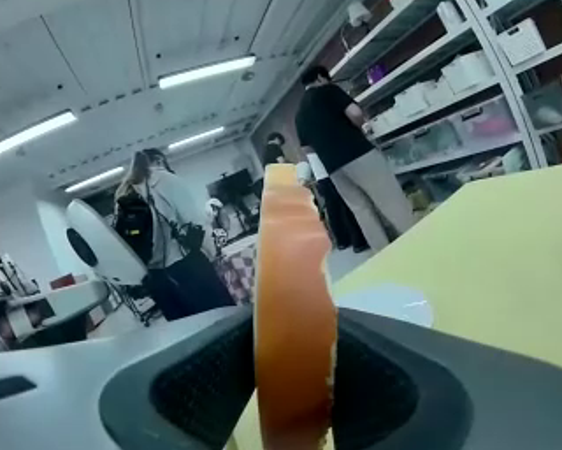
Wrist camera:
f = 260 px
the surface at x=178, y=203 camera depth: 127.2 centimetres
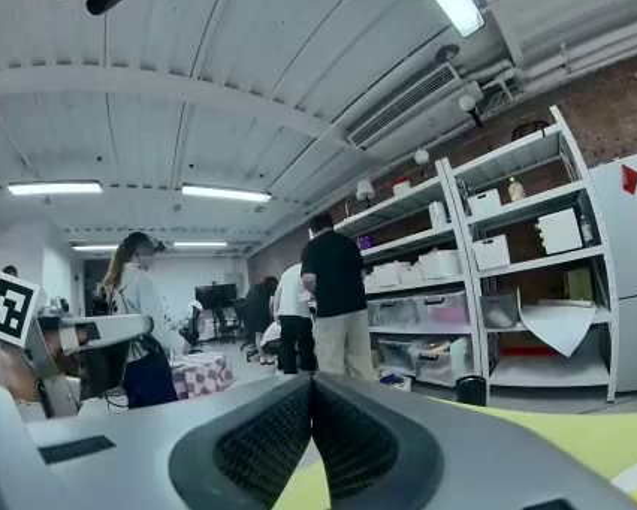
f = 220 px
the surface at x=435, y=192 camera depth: 204.7 centimetres
